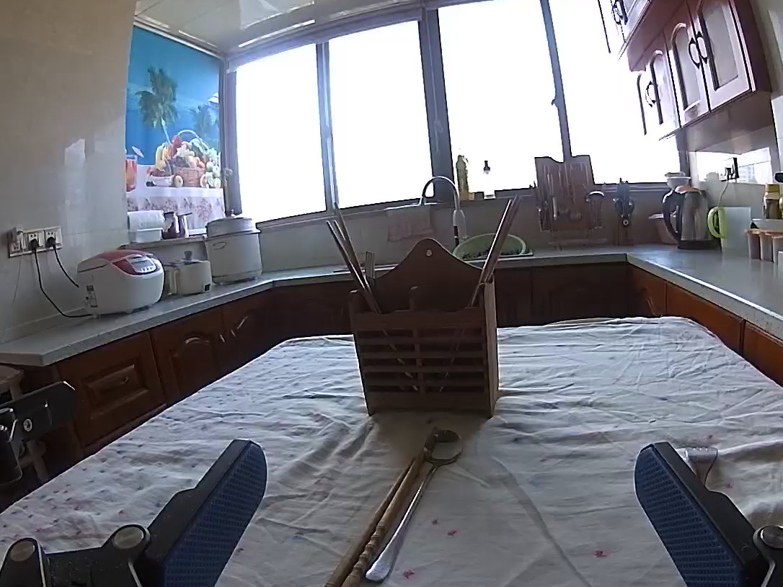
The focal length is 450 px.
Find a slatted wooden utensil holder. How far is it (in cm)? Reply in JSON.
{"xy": [428, 354], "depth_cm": 46.2}
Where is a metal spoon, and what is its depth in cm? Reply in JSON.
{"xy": [444, 449], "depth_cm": 37.6}
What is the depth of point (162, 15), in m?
1.600
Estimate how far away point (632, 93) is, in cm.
193.2
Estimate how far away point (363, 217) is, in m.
2.283
